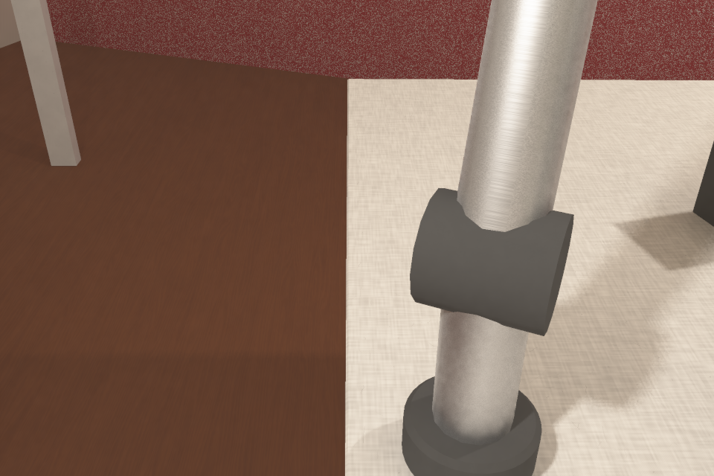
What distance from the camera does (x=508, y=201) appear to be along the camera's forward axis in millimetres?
350

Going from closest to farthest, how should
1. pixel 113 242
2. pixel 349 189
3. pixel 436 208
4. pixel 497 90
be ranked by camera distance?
1. pixel 497 90
2. pixel 436 208
3. pixel 349 189
4. pixel 113 242

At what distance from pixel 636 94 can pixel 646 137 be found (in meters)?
0.166

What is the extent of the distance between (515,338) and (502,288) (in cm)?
4.6

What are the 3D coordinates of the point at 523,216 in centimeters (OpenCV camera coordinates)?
(8.4, -1.1, 35.2)

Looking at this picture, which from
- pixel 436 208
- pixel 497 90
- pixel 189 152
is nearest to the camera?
pixel 497 90

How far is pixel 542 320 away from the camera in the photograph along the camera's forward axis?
1.151ft

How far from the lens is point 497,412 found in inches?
16.19

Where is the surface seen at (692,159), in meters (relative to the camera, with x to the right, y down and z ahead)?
(0.406, -0.095, 0.849)

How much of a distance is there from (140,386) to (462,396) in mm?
1223

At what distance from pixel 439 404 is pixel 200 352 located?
123.5cm

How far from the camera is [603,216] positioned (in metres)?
0.730

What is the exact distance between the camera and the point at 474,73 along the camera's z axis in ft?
9.714

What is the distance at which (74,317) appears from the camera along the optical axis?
168.6 cm

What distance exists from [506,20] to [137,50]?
3446 millimetres

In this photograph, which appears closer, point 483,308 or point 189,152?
point 483,308

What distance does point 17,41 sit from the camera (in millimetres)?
3613

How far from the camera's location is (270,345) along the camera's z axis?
1.606 metres

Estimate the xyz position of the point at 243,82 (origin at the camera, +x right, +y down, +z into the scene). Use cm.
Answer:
(-50.2, -68.6, 310.8)

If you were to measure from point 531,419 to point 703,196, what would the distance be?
0.403 metres

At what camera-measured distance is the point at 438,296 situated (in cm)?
37.1

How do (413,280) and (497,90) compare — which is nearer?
(497,90)

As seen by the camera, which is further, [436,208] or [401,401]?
[401,401]
